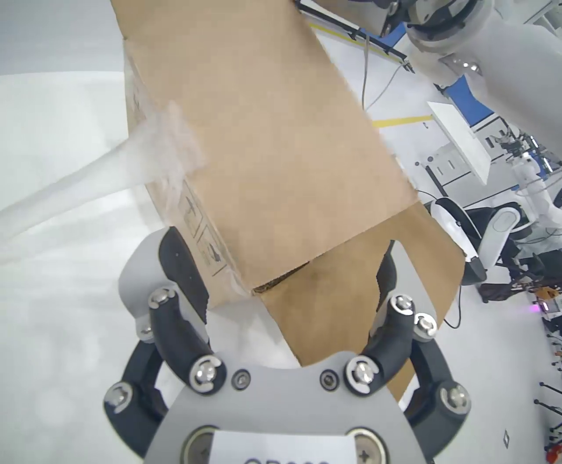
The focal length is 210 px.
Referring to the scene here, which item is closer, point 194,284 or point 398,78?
point 194,284

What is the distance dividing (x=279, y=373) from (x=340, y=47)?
3514 millimetres

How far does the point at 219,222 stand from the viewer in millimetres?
150

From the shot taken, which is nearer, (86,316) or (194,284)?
(194,284)

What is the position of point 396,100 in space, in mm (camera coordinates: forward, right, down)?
(2919, 1578, -1891)

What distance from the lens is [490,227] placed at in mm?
1420

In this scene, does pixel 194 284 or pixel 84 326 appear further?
pixel 84 326

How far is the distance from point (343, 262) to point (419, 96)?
15.618 feet

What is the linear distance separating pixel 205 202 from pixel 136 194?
0.621 feet

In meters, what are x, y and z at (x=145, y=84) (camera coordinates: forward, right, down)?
(0.155, -0.110, -0.115)

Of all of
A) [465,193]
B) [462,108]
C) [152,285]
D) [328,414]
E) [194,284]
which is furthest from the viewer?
[462,108]

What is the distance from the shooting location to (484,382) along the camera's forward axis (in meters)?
1.59

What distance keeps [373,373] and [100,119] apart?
41.4 cm

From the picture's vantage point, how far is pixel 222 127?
6.42 inches

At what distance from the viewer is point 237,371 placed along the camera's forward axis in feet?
0.20

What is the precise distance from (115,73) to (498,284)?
302.0cm

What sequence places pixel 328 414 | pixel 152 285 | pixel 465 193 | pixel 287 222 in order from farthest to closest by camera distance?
pixel 465 193
pixel 287 222
pixel 152 285
pixel 328 414

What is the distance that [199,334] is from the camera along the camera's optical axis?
0.263 ft

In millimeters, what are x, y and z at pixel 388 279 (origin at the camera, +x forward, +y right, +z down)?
(102, 50, 23)

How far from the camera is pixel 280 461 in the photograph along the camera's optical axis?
42mm

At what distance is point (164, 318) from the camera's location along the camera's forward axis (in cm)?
7.2

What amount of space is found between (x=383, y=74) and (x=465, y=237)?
2.87 m

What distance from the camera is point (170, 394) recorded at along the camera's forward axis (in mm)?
222
